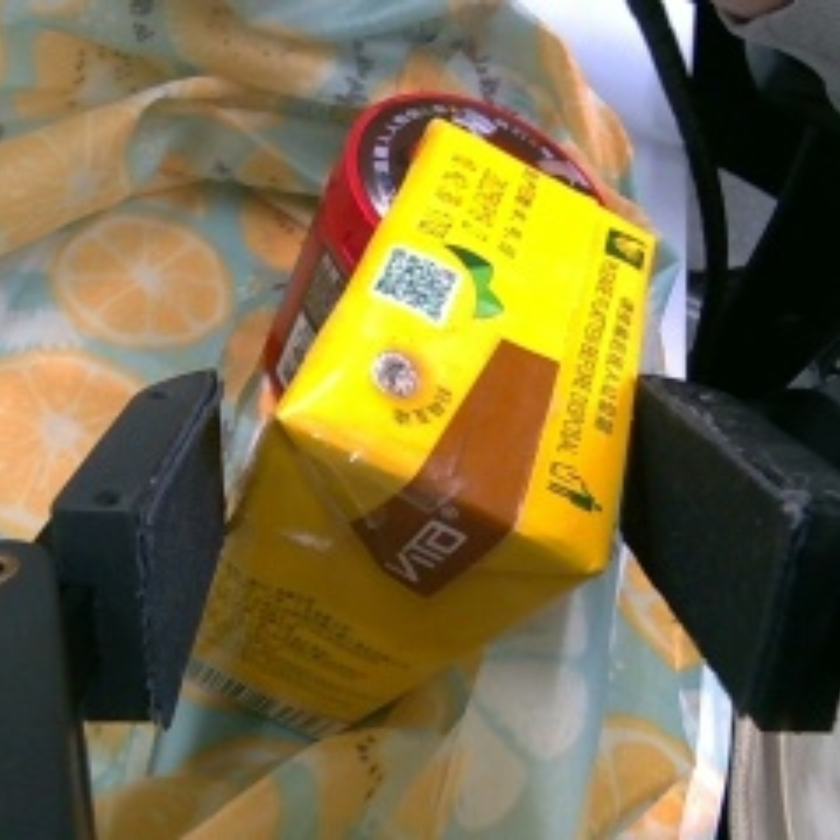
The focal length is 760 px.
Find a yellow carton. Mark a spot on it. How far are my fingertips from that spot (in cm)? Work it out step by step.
Where the fingertips would meet: at (414, 470), depth ≈ 11.4 cm
Yellow carton: at (425, 516), depth ≈ 8.7 cm
Forward = object depth - fingertip depth = 8.7 - 11.4 = -2.7 cm
Right of the fingertips ≈ -0.1 cm
Down from the fingertips ≈ 0.3 cm
Straight-line distance = √(forward² + right² + down²) = √((-2.7)² + (-0.1)² + 0.3²) = 2.7 cm
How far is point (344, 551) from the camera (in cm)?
9.2
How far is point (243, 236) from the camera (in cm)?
23.7
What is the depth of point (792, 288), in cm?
41.8
